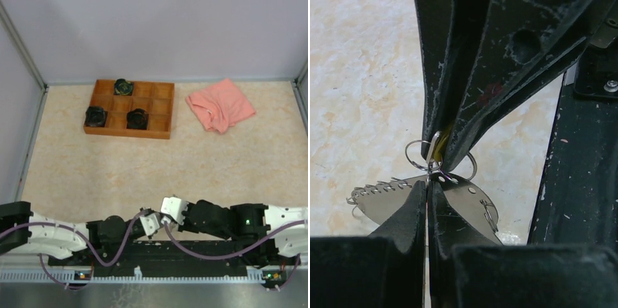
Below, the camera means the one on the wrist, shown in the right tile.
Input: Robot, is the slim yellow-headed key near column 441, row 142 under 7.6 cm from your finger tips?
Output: Yes
